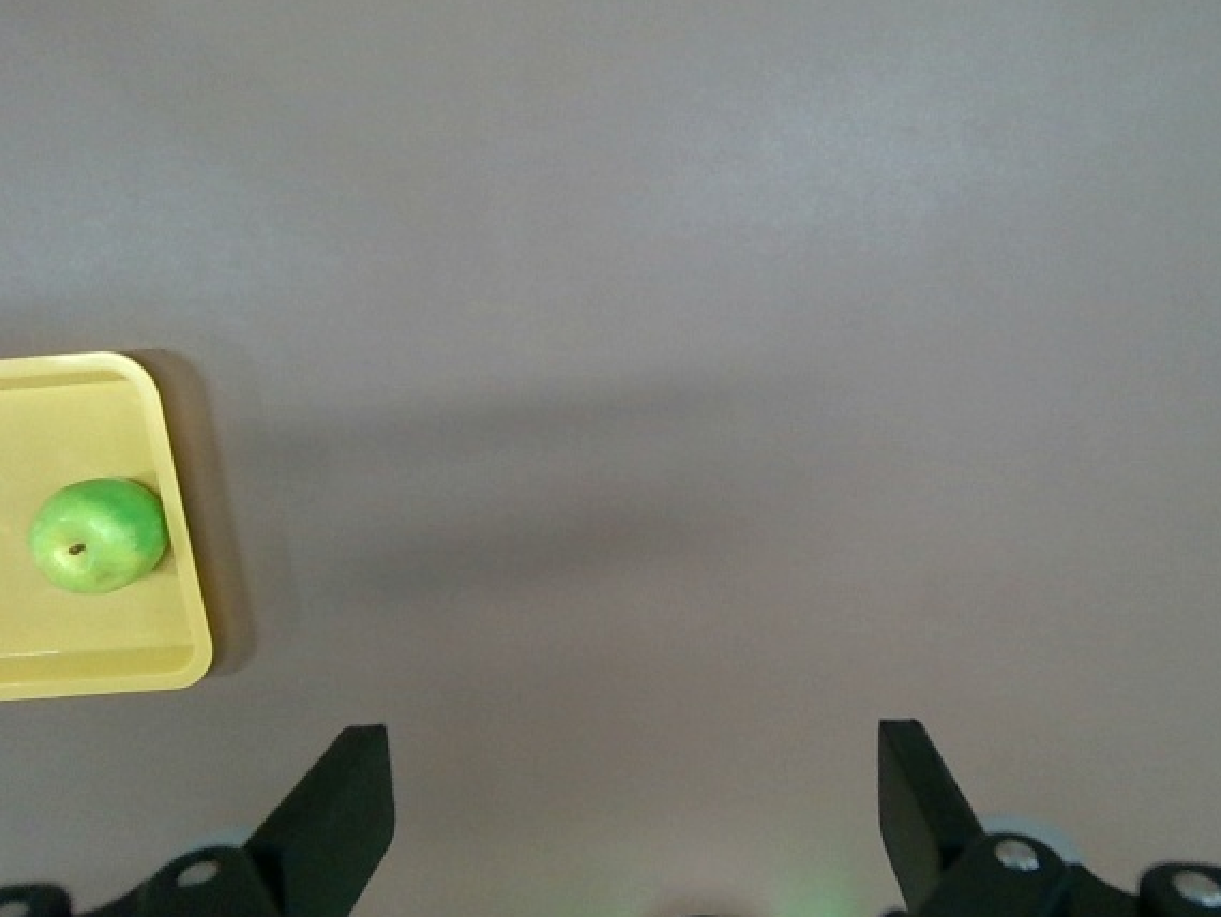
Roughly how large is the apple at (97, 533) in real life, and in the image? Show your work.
Physical span ≈ 8.1 cm
Endpoints: (97, 478), (97, 592)
Span in pixels = 592 - 478 = 114 px
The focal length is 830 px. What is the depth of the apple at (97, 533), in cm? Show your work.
Depth = focal length * physical span / span in pixels = 830 * 8.1 / 114 = 59.0 cm
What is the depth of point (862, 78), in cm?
55.6
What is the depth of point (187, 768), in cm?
69.1
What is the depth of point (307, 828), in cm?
11.6
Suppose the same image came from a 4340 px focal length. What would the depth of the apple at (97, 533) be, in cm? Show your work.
Depth = focal length * physical span / span in pixels = 4340 * 8.1 / 114 = 308.4 cm
